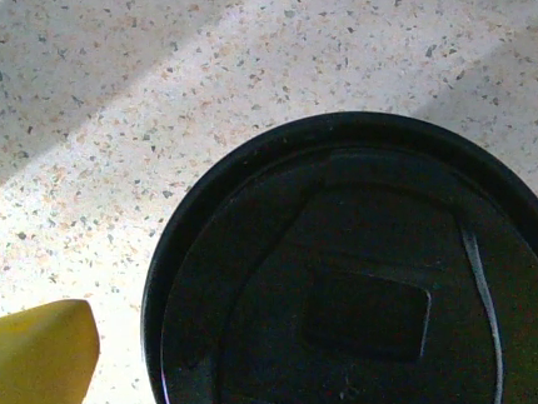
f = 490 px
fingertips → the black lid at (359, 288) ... 0.5 inches
